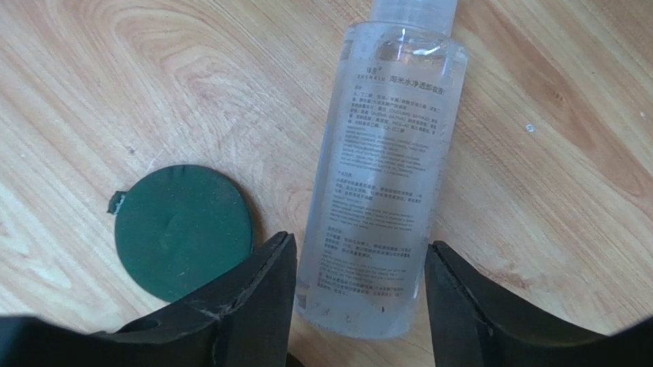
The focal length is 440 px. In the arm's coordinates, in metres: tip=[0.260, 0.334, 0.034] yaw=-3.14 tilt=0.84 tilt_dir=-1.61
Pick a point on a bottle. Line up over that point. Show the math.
Bottle: pixel (397, 88)
Spot straight below the gripper: (361, 251)
Offset right in the picture ≈ 0.010 m
Offset up in the picture ≈ 0.050 m
Picture right, in the arm's axes = (cos(yaw), sin(yaw)) = (cos(-3.14), sin(-3.14)) = (-1.000, -0.002)
Picture up, in the arm's axes = (-sin(yaw), cos(yaw)) = (0.002, -1.000)
Move = offset right × picture right + offset up × picture up = 0.010 × (-1.000, -0.002) + 0.050 × (0.002, -1.000) = (-0.010, -0.050) m
New position = tip + move = (0.260, 0.334) + (-0.010, -0.050) = (0.250, 0.284) m
Length of the move = √((-0.010)² + (-0.050)²) = 0.051 m
Lined up before moving (within 0.02 m)? 0.051 ≥ 0.02, so no
